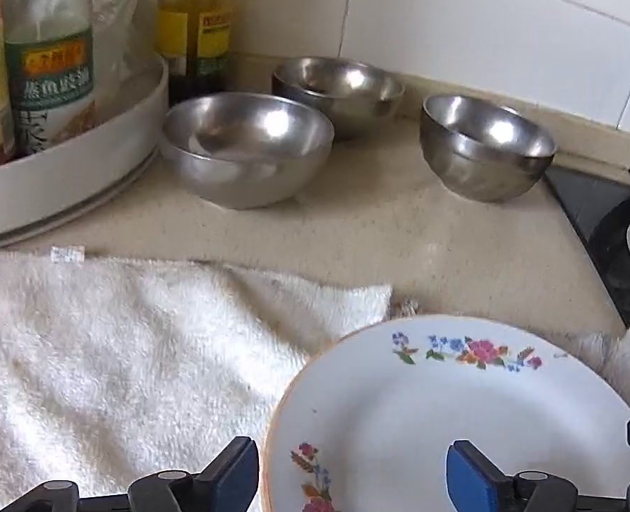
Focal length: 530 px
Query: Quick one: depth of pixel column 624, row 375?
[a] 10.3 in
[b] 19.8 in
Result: a
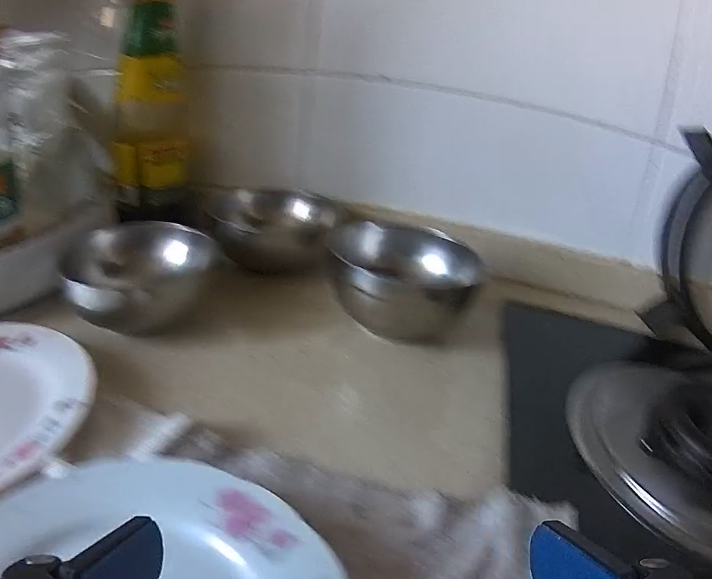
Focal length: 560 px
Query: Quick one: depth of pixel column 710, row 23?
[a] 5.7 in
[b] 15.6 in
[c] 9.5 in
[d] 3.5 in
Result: b
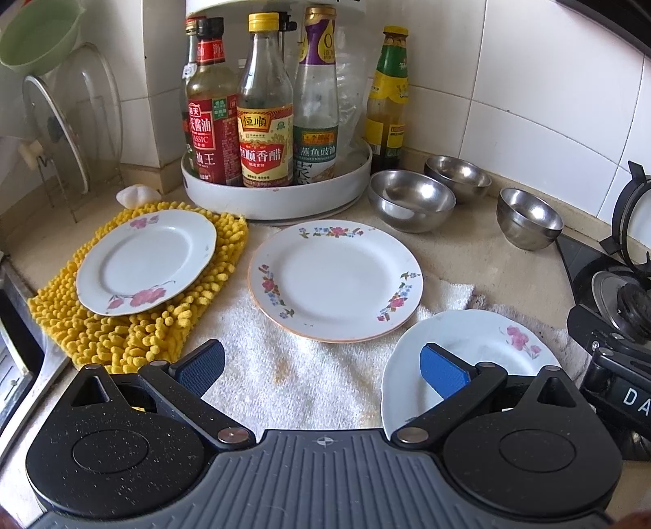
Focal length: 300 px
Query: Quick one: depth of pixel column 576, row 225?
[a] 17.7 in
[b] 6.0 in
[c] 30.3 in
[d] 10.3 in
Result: a
